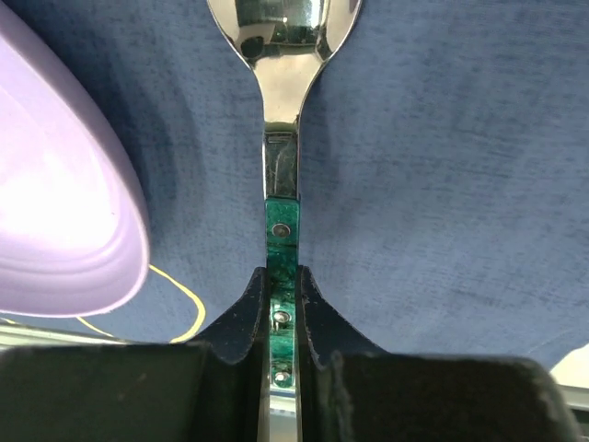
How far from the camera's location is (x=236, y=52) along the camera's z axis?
0.10 metres

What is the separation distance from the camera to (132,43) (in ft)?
0.35

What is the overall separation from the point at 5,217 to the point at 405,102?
193 millimetres

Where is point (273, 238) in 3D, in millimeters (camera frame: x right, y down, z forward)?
(-7, 5, 127)

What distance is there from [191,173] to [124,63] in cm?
4.5

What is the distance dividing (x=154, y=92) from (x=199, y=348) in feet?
0.35

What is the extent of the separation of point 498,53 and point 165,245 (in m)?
0.16

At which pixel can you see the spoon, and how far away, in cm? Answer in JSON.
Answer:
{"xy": [282, 157], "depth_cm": 11.5}

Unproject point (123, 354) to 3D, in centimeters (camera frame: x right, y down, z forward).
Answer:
(-1.6, 1.2, 3.4)

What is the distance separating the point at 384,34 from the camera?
9.6 centimetres

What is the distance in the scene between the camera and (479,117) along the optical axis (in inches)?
4.33

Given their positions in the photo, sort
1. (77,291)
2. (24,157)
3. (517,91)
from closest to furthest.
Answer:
(517,91), (24,157), (77,291)

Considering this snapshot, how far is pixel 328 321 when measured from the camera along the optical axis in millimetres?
90

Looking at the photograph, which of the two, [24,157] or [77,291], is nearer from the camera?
[24,157]

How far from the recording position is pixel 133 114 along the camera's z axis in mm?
125

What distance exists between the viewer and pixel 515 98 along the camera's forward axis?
0.343 feet

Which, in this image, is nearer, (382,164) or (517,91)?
(517,91)

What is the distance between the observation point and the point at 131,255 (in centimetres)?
16.8
